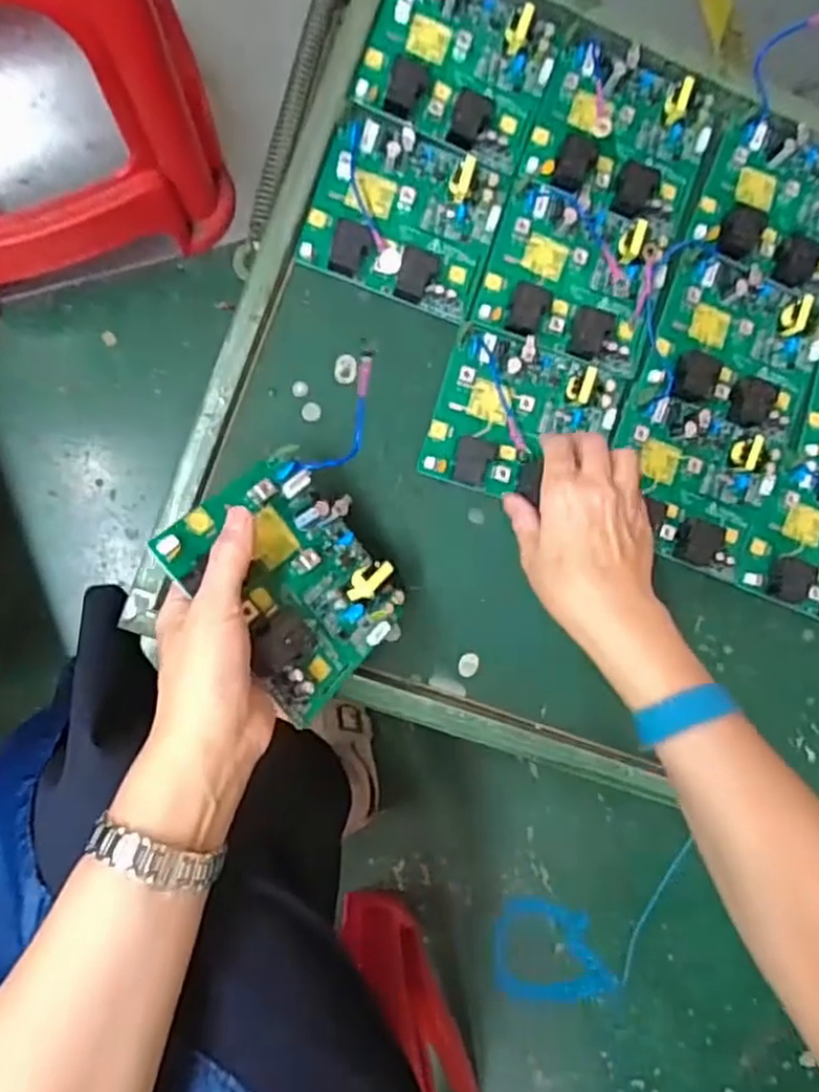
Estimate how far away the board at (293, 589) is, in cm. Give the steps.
Edge pixels: (204, 500), (353, 674)
True size ≈ 13.3 cm
Size in the image = sqrt((353 - 204)^2 + (674 - 500)^2) = 229 px
Focal length ≈ 730 px
Depth = focal length * true size / size in the image = 730 * 13.3 / 229 = 42.4 cm
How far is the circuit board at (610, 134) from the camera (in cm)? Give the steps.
Edge pixels: (545, 94), (704, 160)
True size ≈ 12.8 cm
Size in the image = sqrt((704 - 545)^2 + (160 - 94)^2) = 172 px
Depth = focal length * true size / size in the image = 730 * 12.8 / 172 = 54.3 cm
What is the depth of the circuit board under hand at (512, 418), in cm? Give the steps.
Edge pixels: (443, 377), (613, 429)
True size ≈ 13.0 cm
Size in the image = sqrt((613 - 443)^2 + (429 - 377)^2) = 178 px
Depth = focal length * true size / size in the image = 730 * 13.0 / 178 = 53.3 cm
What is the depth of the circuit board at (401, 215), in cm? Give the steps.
Edge pixels: (317, 181), (490, 247)
True size ≈ 13.2 cm
Size in the image = sqrt((490 - 317)^2 + (247 - 181)^2) = 185 px
Depth = focal length * true size / size in the image = 730 * 13.2 / 185 = 52.1 cm
